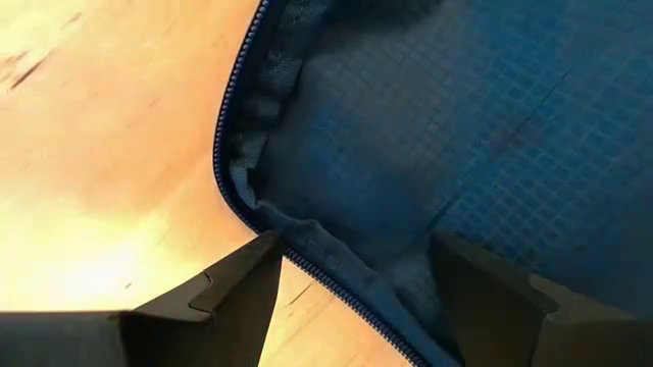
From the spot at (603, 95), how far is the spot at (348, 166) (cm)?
7.4 centimeters

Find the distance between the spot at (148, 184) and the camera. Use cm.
10.2 centimeters

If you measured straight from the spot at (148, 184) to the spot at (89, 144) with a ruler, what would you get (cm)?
1.9 centimeters

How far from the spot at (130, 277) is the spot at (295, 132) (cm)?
7.4 centimeters

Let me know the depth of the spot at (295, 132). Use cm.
10.6 centimeters

